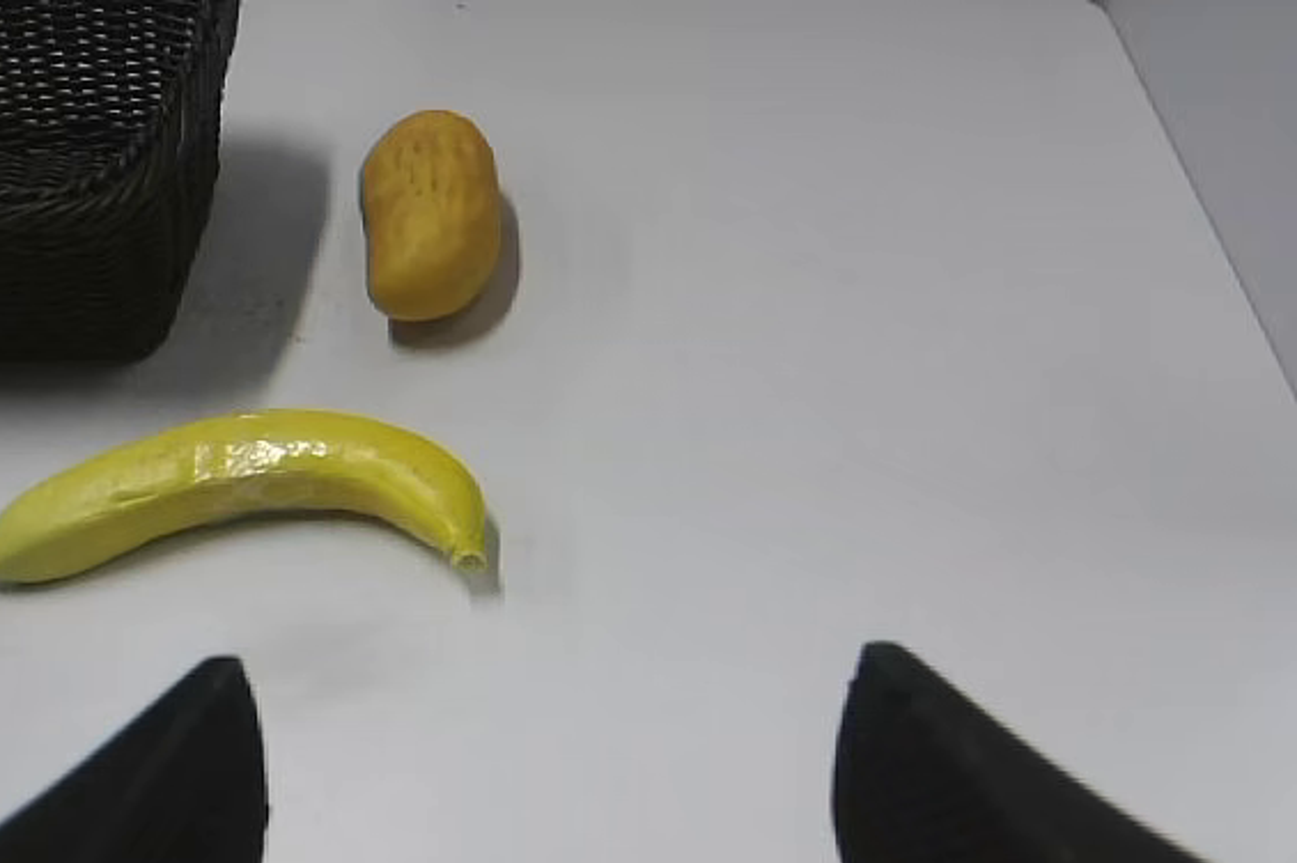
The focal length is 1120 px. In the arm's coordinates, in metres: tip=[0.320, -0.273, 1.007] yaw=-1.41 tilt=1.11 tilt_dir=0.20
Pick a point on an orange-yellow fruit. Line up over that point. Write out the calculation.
Orange-yellow fruit: at (432, 214)
Where the gripper would land: below the image
Error right in the image ≈ -0.058 m
Error up in the image ≈ 0.342 m
Image right, in the arm's axes = (cos(yaw), sin(yaw)) = (cos(-1.41), sin(-1.41)) = (0.160, -0.987)
Image up, in the arm's axes = (-sin(yaw), cos(yaw)) = (0.987, 0.160)
Move = error right × image right + error up × image up = -0.058 × (0.160, -0.987) + 0.342 × (0.987, 0.160) = (0.328, 0.112) m
Target = tip + move = (0.320, -0.273) + (0.328, 0.112) = (0.648, -0.161) m
Length of the move = √(0.328² + 0.112²) = 0.347 m
Lined up before the move (within 0.02 m)? 0.347 ≥ 0.02, so no
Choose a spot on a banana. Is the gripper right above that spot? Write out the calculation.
Banana: at (230, 487)
Where the gripper would land: below the image
Error right in the image ≈ -0.129 m
Error up in the image ≈ 0.212 m
Image right, in the arm's axes = (cos(yaw), sin(yaw)) = (cos(-1.41), sin(-1.41)) = (0.160, -0.987)
Image up, in the arm's axes = (-sin(yaw), cos(yaw)) = (0.987, 0.160)
Move = error right × image right + error up × image up = -0.129 × (0.160, -0.987) + 0.212 × (0.987, 0.160) = (0.189, 0.161) m
Target = tip + move = (0.320, -0.273) + (0.189, 0.161) = (0.509, -0.112) m
Length of the move = √(0.189² + 0.161²) = 0.248 m
Lined up (within 0.02 m)? 0.248 ≥ 0.02, so no
